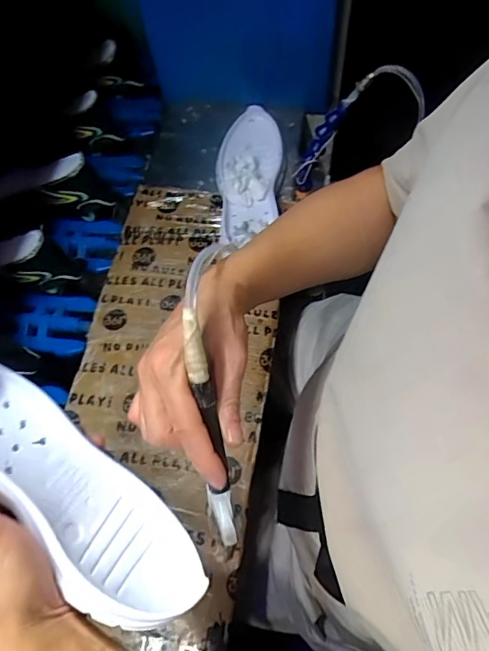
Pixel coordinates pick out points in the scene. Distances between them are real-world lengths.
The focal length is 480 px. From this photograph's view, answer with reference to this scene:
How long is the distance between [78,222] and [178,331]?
1.718ft

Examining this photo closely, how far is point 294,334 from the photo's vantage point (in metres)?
0.72

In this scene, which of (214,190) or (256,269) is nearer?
(256,269)

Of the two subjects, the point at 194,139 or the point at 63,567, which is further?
the point at 194,139

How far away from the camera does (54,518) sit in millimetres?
330

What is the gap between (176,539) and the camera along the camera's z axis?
0.35 meters

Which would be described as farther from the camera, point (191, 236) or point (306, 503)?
point (191, 236)

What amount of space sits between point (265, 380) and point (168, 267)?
21.7 centimetres

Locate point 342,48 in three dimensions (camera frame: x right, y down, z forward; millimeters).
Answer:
(148, -419, 720)

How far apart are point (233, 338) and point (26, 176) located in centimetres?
55.7

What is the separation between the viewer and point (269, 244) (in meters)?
0.40

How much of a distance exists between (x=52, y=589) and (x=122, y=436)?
0.28 meters

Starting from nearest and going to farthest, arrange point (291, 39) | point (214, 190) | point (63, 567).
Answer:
point (63, 567) → point (291, 39) → point (214, 190)

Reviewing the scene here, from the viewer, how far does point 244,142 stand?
2.422 feet

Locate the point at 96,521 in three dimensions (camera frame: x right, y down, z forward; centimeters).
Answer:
(-10.7, 14.2, 34.5)

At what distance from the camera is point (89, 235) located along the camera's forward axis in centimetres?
76.4

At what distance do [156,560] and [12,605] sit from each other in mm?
98

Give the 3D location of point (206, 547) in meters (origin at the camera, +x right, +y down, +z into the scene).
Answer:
(-0.042, 0.243, 0.522)

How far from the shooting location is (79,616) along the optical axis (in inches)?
12.06

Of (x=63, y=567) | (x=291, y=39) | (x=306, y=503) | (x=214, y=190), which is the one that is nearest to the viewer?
(x=63, y=567)

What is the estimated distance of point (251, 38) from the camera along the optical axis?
0.58m

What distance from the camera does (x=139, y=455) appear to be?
0.57m

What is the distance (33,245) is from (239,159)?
32.4 cm
